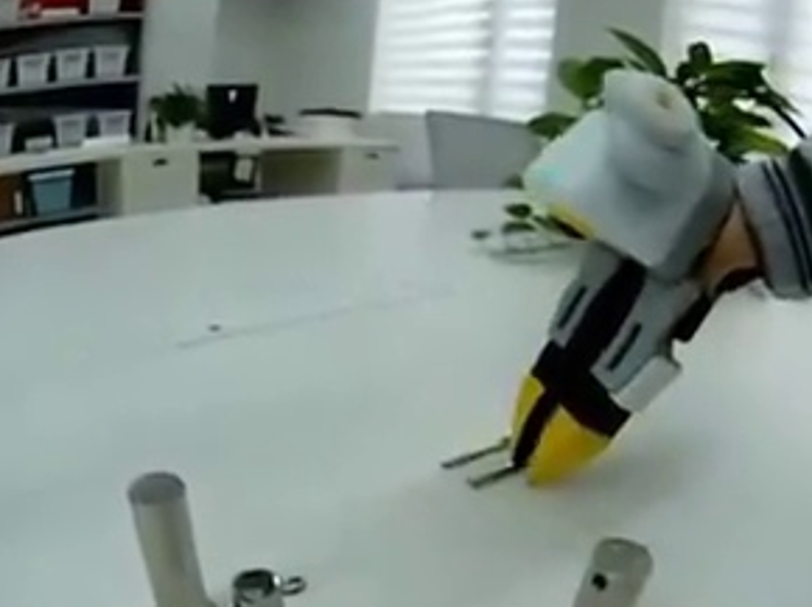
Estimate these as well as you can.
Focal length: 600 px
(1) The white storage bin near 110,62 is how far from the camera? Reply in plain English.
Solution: Relative to the camera, the white storage bin near 110,62 sits at a depth of 3836mm.
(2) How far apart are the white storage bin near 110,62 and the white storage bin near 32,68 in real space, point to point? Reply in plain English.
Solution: As the crow flies, the white storage bin near 110,62 to the white storage bin near 32,68 is 684mm.
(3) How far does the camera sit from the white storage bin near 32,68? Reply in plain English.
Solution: From the lens, the white storage bin near 32,68 is about 3395mm away.
